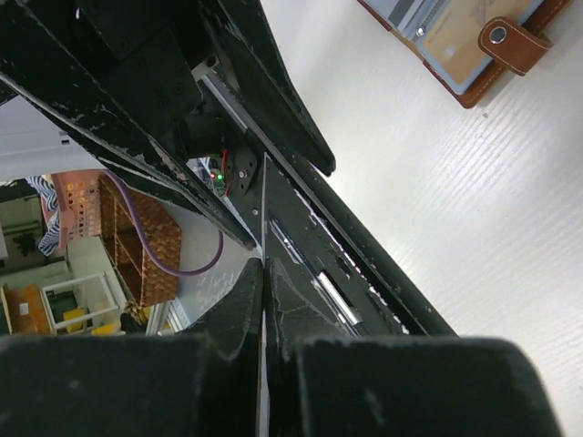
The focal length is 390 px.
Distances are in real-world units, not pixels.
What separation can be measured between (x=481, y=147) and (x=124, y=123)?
25.9 centimetres

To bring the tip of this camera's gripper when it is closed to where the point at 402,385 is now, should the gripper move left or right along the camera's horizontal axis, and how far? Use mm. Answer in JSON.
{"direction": "right", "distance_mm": 20}

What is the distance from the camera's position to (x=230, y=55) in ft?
0.53

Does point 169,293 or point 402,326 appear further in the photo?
point 169,293

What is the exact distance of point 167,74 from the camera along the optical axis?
0.17m

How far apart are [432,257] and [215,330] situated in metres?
0.30

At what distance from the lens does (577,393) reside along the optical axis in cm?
28.5

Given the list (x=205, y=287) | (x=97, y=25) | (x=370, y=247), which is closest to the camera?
(x=97, y=25)

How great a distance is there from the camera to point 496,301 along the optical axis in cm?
31.6

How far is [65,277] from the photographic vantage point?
4.50 metres

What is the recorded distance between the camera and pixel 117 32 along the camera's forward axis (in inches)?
5.65

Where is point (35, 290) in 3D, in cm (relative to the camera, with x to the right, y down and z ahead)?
(-280.3, 79.3, 410.5)

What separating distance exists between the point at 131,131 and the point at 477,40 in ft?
0.76

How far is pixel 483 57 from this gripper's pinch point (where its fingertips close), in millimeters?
222

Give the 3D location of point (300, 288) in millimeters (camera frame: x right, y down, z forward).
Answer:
(10, 88, 499)

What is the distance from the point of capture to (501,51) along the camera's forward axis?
0.831 ft

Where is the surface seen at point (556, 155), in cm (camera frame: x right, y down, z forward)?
(17.2, -4.1, 26.6)

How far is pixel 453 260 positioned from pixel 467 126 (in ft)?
0.36

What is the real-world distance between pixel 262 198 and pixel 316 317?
1.426 ft

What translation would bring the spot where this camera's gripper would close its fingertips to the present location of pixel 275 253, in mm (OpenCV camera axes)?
(-11, 30, 376)

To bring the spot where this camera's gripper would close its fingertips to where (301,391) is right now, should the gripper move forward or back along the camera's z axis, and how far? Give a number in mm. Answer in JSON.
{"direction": "back", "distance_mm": 116}

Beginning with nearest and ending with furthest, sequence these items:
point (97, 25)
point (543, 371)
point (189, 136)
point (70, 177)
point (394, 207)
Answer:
point (97, 25) → point (543, 371) → point (394, 207) → point (189, 136) → point (70, 177)

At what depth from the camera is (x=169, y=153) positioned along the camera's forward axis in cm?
14.8

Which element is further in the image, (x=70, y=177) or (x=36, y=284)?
(x=36, y=284)

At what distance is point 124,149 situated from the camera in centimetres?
14.1

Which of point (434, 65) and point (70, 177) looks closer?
point (434, 65)

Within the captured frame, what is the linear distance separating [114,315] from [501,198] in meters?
4.75
